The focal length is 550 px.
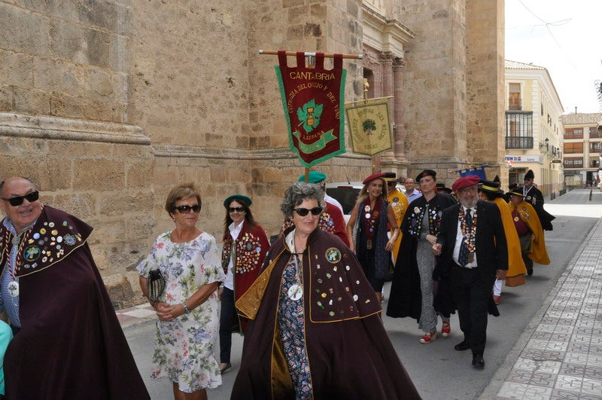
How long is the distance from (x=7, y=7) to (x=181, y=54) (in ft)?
16.5

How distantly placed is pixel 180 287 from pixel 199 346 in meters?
0.39

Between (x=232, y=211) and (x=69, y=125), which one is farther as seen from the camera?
(x=69, y=125)

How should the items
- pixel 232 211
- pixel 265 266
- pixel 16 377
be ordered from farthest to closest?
pixel 232 211 > pixel 265 266 > pixel 16 377

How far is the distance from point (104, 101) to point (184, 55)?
4335 mm

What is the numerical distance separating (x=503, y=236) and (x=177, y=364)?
325 centimetres

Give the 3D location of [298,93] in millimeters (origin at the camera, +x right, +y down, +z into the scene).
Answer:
(-30, -1209, 6215)

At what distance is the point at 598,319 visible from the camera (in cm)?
660

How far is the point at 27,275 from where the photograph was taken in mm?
2994

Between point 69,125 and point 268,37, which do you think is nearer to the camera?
point 69,125

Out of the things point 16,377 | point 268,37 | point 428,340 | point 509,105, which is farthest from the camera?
point 509,105

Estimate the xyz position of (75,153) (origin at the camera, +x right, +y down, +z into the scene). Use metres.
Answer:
(-2.61, -0.54, 6.32)

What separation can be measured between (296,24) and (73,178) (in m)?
6.66

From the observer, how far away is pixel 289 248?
3.27 meters

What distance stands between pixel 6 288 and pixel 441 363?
12.3 ft

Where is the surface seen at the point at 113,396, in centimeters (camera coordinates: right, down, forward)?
(-109, 114, 317)

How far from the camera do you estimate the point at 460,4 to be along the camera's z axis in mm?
20094

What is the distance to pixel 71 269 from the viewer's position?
311 centimetres

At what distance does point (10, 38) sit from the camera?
18.9 ft

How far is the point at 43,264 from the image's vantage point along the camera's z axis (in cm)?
303

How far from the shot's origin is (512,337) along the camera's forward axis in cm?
596

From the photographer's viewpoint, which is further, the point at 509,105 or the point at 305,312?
the point at 509,105

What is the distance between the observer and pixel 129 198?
22.8 feet
